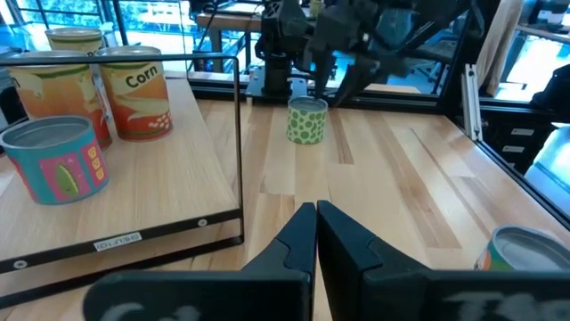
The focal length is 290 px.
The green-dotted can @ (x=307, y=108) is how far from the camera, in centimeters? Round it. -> 46
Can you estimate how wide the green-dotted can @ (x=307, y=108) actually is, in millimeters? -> 57
